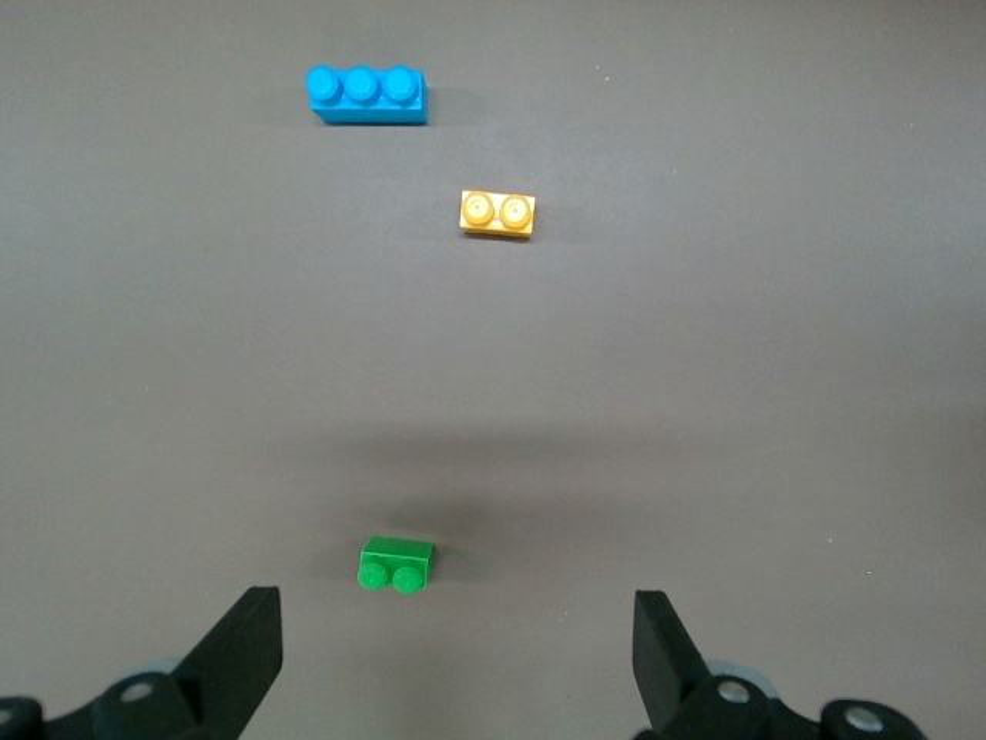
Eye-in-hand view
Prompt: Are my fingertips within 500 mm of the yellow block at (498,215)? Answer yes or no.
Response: yes

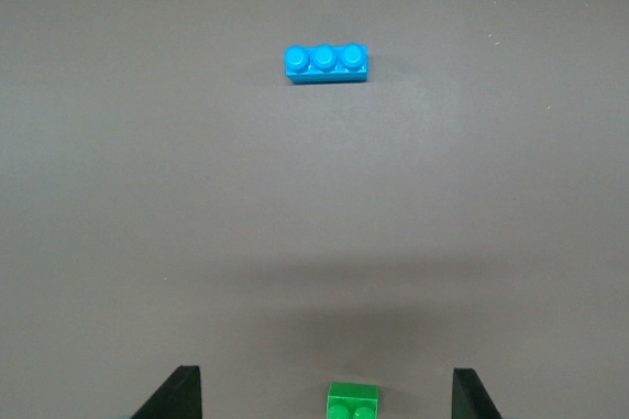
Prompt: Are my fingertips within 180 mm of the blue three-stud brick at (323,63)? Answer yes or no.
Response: no

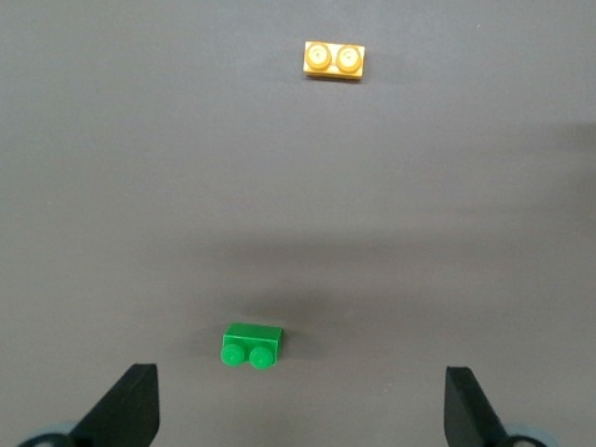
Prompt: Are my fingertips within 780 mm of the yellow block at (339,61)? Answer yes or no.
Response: yes

